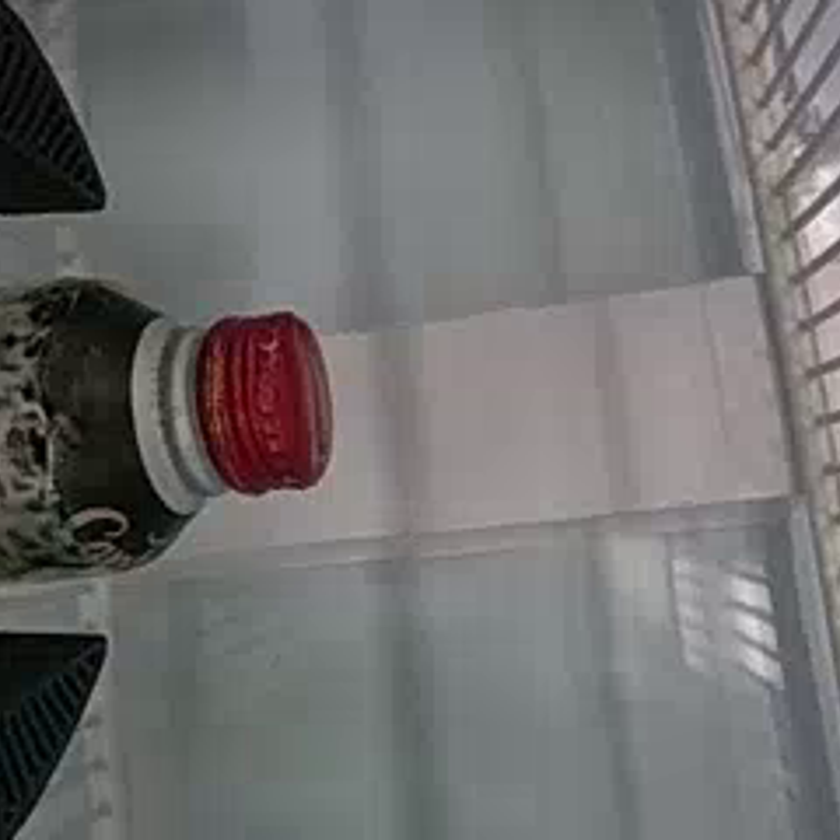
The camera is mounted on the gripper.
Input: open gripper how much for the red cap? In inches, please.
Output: 1.0 inches
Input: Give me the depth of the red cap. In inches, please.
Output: 5.8 inches
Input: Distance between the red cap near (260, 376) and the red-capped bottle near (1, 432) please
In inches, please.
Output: 1.9 inches
